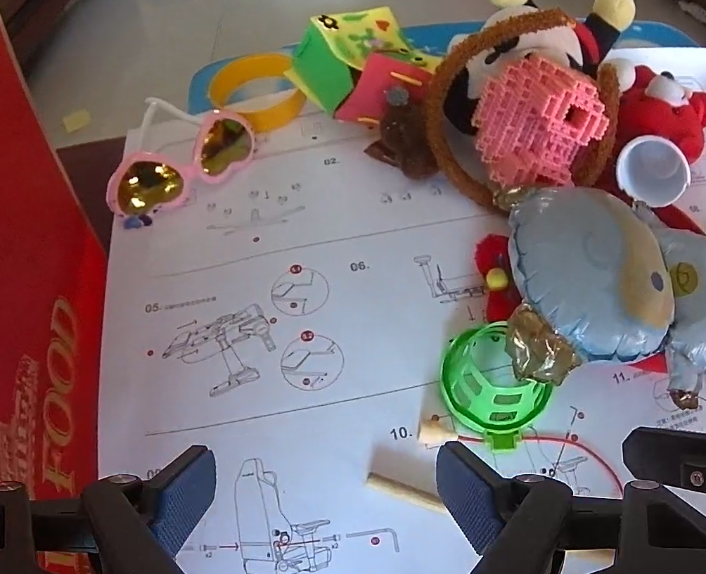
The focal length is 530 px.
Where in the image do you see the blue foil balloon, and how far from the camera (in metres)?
(588,279), 0.228 metres

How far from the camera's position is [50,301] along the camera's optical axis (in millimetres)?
272

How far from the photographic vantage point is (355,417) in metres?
0.28

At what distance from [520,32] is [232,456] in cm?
30.8

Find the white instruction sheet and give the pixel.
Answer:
[307, 287]

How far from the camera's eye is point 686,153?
12.98 inches

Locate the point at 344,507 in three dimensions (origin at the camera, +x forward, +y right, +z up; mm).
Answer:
(248, -4, -110)

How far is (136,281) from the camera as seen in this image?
1.094ft

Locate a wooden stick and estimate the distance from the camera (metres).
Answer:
(401, 488), 0.249 metres

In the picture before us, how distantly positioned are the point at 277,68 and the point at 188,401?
0.976 feet

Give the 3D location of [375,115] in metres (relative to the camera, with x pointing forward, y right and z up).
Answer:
(0.361, 0.017, 0.123)

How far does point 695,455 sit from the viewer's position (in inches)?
5.31

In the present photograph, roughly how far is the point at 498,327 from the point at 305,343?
0.359 feet

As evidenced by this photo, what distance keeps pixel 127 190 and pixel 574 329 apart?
30.2 cm

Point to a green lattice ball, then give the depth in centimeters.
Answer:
[493, 386], 24.9 centimeters

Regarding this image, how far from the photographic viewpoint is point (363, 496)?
25.0 cm

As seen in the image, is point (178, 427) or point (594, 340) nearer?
point (594, 340)

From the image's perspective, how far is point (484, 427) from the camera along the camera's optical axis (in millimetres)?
259

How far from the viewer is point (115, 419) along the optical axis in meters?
0.28

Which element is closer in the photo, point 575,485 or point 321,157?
point 575,485

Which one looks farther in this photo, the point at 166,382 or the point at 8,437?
the point at 166,382
